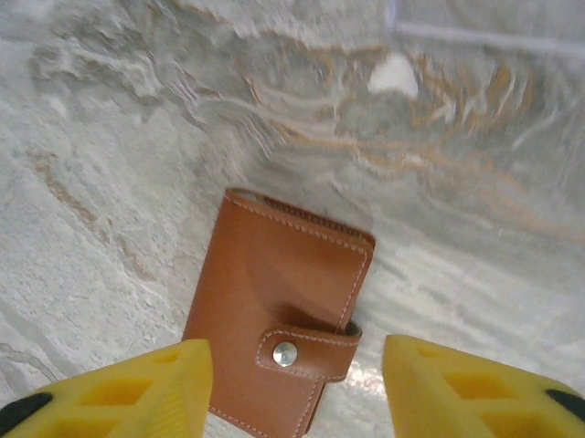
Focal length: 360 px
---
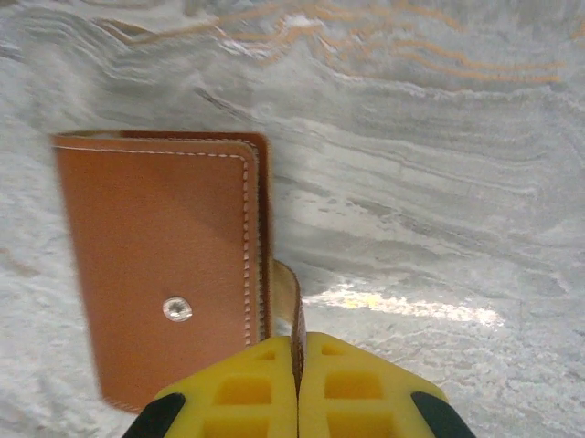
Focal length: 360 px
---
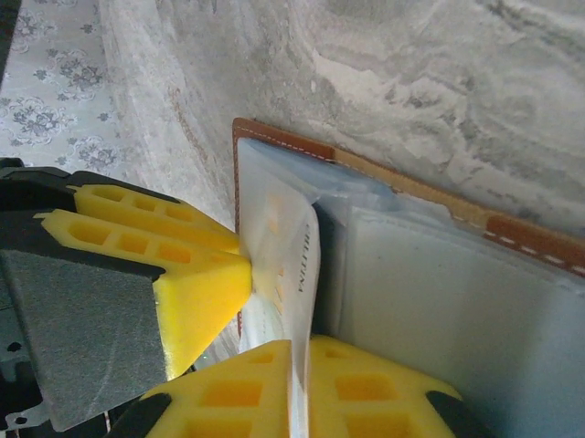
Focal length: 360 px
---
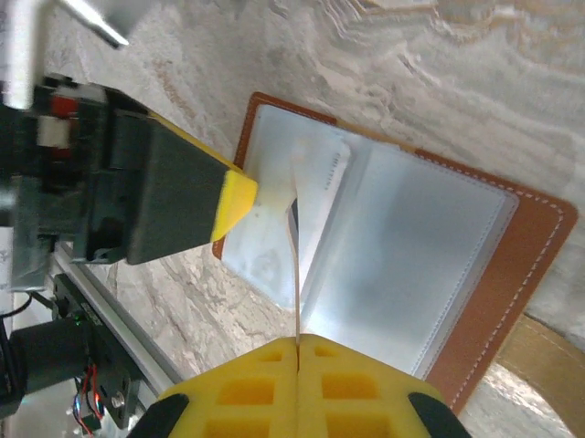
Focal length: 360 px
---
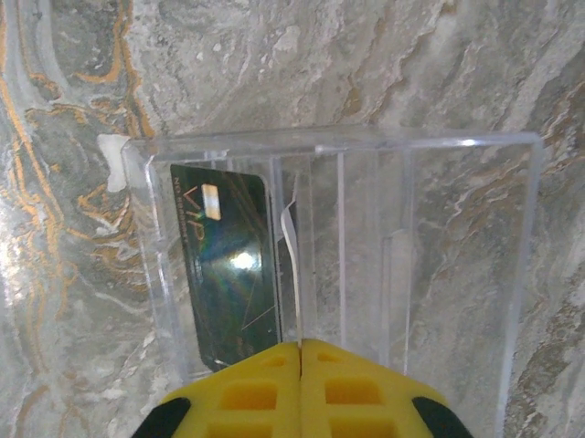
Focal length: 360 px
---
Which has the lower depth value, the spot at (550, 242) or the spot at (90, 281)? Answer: the spot at (90, 281)
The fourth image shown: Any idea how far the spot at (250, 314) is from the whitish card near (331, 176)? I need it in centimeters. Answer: about 10.2 centimeters
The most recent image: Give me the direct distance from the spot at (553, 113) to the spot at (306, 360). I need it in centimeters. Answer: about 15.9 centimeters
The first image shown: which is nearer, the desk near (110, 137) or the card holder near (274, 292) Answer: the card holder
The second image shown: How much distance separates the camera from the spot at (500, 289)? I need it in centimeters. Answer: about 11.0 centimeters
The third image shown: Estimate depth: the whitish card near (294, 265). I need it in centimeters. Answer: about 9.1 centimeters
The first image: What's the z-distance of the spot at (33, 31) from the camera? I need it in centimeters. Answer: about 22.3 centimeters
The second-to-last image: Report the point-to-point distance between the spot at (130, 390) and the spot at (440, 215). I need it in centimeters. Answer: about 31.2 centimeters
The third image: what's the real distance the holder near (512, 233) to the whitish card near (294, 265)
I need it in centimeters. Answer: about 5.0 centimeters
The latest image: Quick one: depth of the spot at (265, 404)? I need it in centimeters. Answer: about 6.7 centimeters
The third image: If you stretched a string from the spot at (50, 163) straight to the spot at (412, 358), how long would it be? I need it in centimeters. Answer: about 58.4 centimeters
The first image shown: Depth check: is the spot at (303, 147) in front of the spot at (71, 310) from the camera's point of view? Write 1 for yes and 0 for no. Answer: 1
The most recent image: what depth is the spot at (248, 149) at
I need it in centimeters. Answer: about 13.4 centimeters
